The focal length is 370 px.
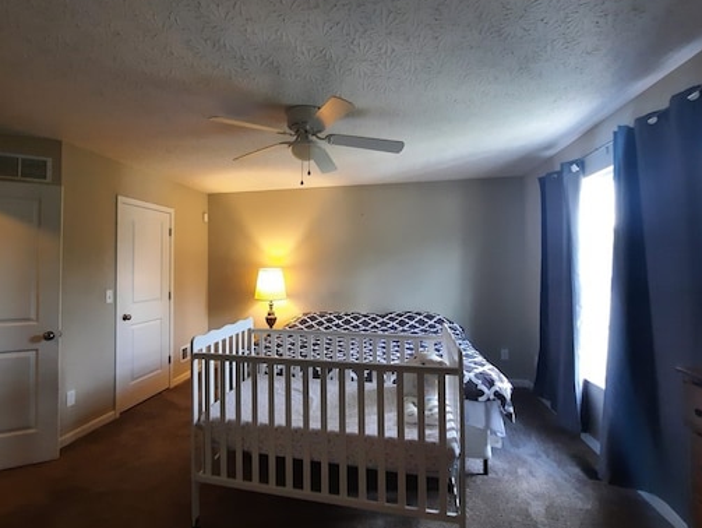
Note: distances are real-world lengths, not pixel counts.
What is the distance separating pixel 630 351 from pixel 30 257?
3841 mm

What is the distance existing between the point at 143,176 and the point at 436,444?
345 centimetres

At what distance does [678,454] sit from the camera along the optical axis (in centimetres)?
208

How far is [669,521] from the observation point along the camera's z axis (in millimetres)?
2163

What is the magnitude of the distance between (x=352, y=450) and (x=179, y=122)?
7.41 feet

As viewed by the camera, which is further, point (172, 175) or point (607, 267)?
point (172, 175)

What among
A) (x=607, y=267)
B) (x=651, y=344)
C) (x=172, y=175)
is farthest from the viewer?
(x=172, y=175)

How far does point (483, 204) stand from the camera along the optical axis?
14.5 feet

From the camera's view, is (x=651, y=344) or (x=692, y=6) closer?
(x=692, y=6)

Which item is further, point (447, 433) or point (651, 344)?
point (651, 344)

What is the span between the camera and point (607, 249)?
9.43 ft

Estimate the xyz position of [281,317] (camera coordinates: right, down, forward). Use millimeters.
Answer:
(-948, 691, 4823)

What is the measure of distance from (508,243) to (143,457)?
4054 mm

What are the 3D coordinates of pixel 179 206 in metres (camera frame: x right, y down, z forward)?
(-2.05, -0.70, 4.16)

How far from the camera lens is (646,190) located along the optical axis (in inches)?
85.0

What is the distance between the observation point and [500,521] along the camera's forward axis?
6.96 feet

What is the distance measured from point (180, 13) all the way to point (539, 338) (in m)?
3.81

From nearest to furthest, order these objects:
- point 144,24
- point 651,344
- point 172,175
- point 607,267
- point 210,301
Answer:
point 144,24 → point 651,344 → point 607,267 → point 172,175 → point 210,301

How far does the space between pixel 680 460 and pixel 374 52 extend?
8.15ft

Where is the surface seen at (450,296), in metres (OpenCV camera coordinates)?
(1.11, 0.36, 4.47)

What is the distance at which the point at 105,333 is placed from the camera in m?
3.06

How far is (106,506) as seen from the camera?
202 centimetres

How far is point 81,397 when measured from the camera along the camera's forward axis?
111 inches
